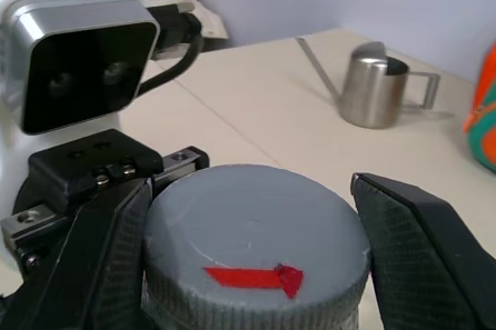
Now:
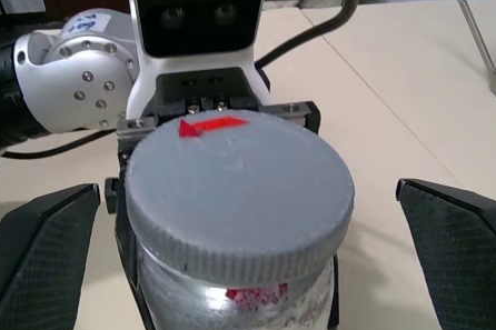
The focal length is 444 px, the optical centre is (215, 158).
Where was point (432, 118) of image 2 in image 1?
[296, 150]
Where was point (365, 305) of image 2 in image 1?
out of view
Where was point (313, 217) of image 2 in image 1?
moved
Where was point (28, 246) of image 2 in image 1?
on the gripper
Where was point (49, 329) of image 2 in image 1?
on the gripper
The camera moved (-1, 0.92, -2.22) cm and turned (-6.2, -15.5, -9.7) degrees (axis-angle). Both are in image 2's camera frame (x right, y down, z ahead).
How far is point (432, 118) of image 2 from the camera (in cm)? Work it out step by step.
In image 1: (296, 150)
Lens distortion: small
With the camera's turn undone = (296, 150) rotated by (6.2, 15.5, 9.7) degrees = (435, 125)
Disparity in y = 125 − 118 = 7 px, too small to triangulate
Depth by eye ≈ 47.6 cm
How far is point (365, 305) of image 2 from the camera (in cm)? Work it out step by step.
In image 1: out of view, so can't triangulate
Depth by eye ≈ 29.9 cm
